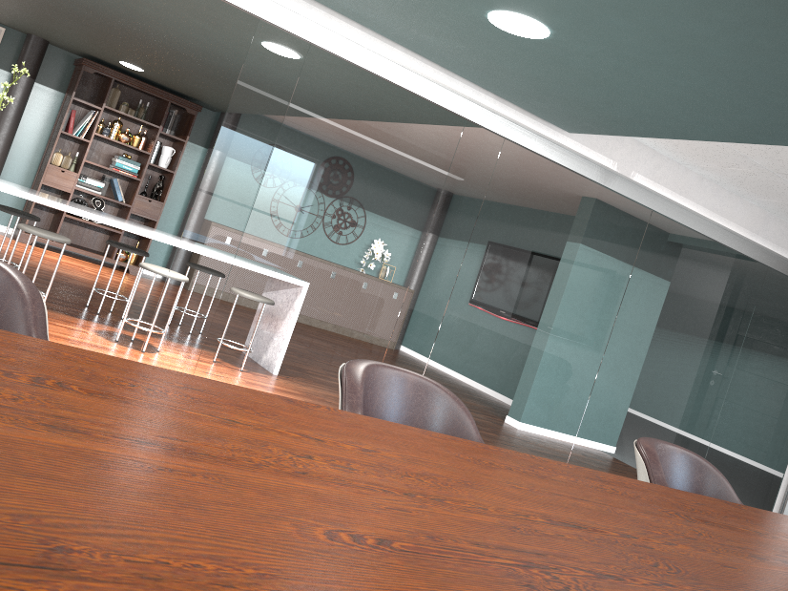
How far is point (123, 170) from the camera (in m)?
9.159
